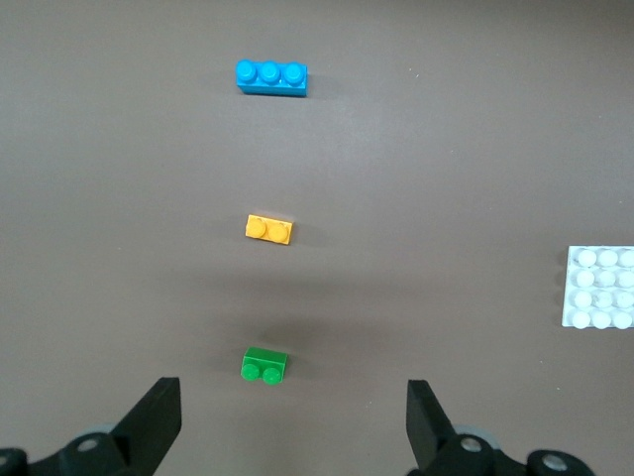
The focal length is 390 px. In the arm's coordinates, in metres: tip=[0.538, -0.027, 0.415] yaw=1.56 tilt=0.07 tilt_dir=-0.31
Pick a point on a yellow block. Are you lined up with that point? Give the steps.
Yellow block: pixel (273, 230)
Where the gripper would land: (319, 239)
Offset right in the picture ≈ -0.061 m
Offset up in the picture ≈ 0.021 m
Picture right, in the arm's axes = (cos(yaw), sin(yaw)) = (cos(1.56), sin(1.56)) = (0.011, 1.000)
Picture up, in the arm's axes = (-sin(yaw), cos(yaw)) = (-1.000, 0.011)
Move = offset right · picture right + offset up · picture up = -0.061 · (0.011, 1.000) + 0.021 · (-1.000, 0.011) = (-0.022, -0.061) m
Target = tip + move = (0.538, -0.027) + (-0.022, -0.061) = (0.516, -0.088) m
Length of the move = √((-0.022)² + (-0.061)²) = 0.065 m
Lined up (within 0.02 m)? 0.065 ≥ 0.02, so no
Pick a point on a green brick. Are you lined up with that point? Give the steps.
Green brick: pixel (263, 364)
Where the gripper would land: (319, 239)
Offset right in the picture ≈ -0.086 m
Offset up in the picture ≈ -0.179 m
Picture right, in the arm's axes = (cos(yaw), sin(yaw)) = (cos(1.56), sin(1.56)) = (0.011, 1.000)
Picture up, in the arm's axes = (-sin(yaw), cos(yaw)) = (-1.000, 0.011)
Move = offset right · picture right + offset up · picture up = -0.086 · (0.011, 1.000) + (-0.179) · (-1.000, 0.011) = (0.178, -0.088) m
Target = tip + move = (0.538, -0.027) + (0.178, -0.088) = (0.716, -0.115) m
Length of the move = √(0.178² + (-0.088)²) = 0.199 m
Lined up (within 0.02 m)? 0.199 ≥ 0.02, so no
